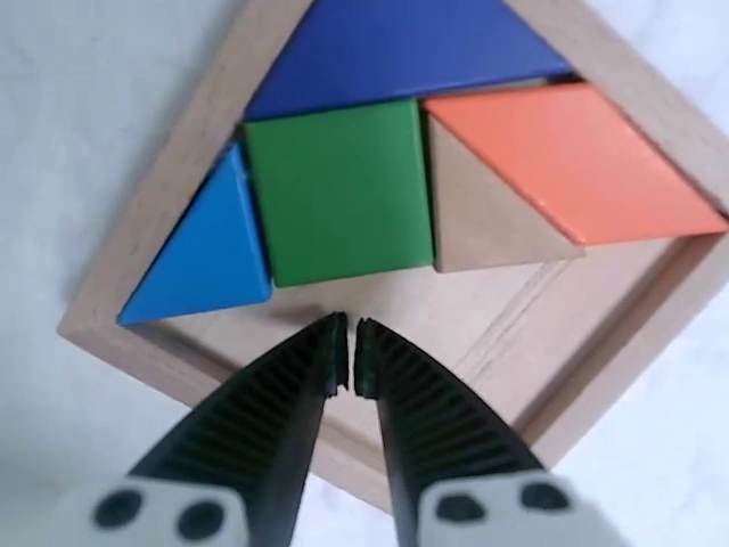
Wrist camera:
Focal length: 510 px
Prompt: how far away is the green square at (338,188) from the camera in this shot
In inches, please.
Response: 4.4 in

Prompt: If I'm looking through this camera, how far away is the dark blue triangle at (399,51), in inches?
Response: 4.2 in

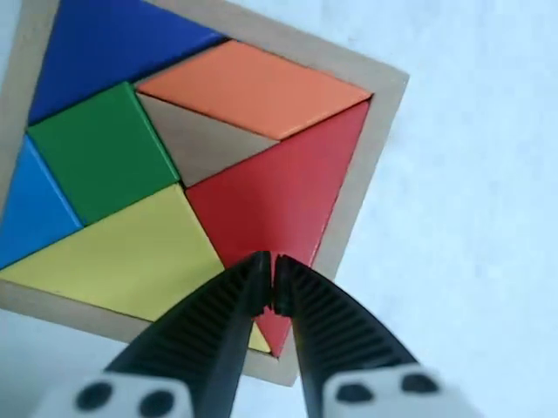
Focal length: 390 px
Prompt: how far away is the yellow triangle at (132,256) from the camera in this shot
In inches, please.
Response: 5.3 in

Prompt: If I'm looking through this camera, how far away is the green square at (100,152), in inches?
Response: 5.0 in

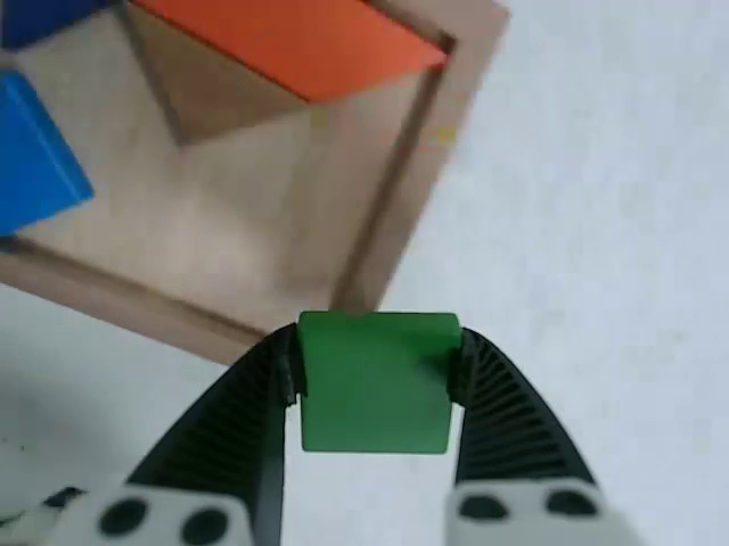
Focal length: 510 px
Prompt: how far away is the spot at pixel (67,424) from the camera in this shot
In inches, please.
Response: 7.0 in

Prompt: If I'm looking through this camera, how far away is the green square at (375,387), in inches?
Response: 5.2 in

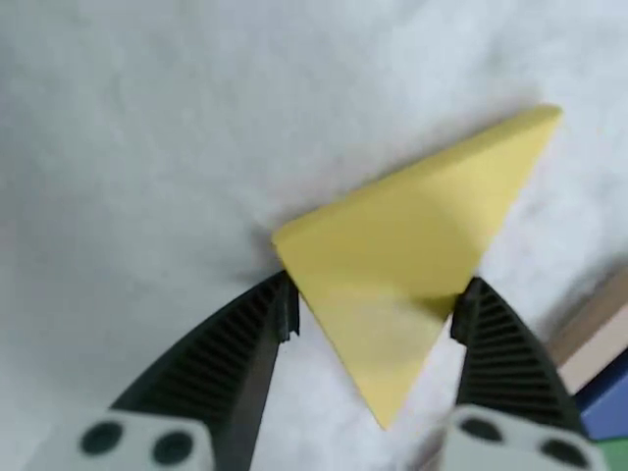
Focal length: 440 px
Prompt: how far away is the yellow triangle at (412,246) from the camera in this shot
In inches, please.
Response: 4.2 in

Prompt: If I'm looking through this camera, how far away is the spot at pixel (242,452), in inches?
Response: 3.5 in

